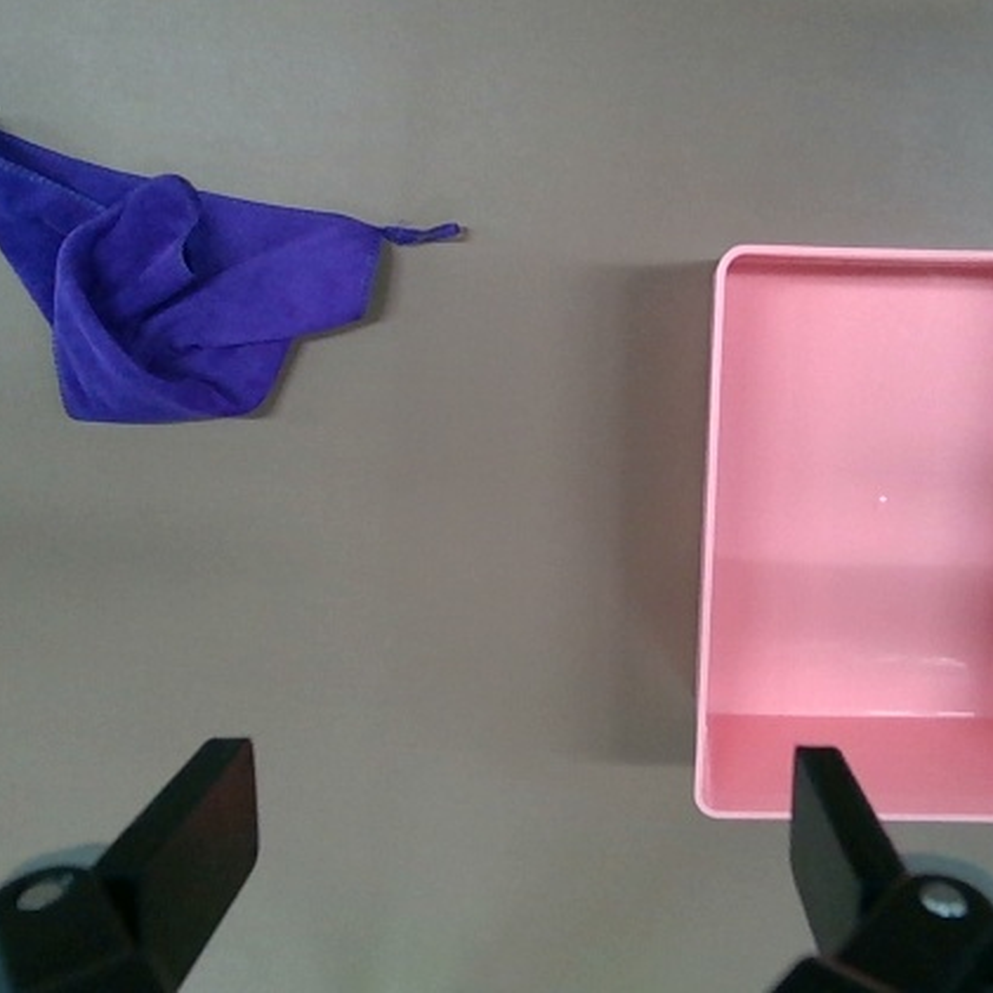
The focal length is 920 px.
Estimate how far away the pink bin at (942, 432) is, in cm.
53.9
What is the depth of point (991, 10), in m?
0.520
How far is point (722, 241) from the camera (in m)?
0.550
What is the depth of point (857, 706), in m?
0.609
